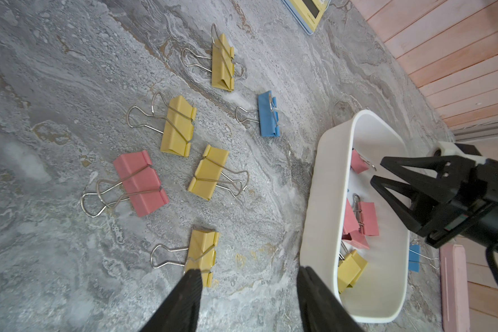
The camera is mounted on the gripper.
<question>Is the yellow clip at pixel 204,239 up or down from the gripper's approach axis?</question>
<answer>For pointing at the yellow clip at pixel 204,239, the required vertical shift in the end effector's frame is down.</answer>
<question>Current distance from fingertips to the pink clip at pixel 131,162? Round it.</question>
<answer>It measures 13 centimeters.</answer>
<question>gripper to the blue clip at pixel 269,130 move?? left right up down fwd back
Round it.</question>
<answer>Roughly 3 centimeters right, 2 centimeters up and 16 centimeters forward.</answer>
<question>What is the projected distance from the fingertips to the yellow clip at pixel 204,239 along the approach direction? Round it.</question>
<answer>About 7 centimeters, forward only.</answer>
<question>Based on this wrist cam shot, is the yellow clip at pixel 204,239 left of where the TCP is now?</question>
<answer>yes</answer>
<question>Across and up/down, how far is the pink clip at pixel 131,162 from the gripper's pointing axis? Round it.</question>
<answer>Aligning the claw with the pink clip at pixel 131,162 in the tool frame takes 10 centimeters left and 2 centimeters up.</answer>
